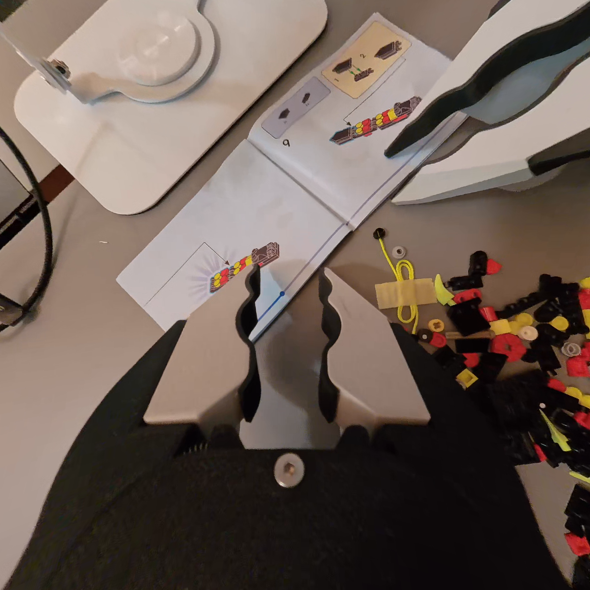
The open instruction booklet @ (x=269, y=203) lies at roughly 17 centimeters from the camera.
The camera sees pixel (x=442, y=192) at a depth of 13 centimeters.
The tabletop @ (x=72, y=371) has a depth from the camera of 17 centimeters.
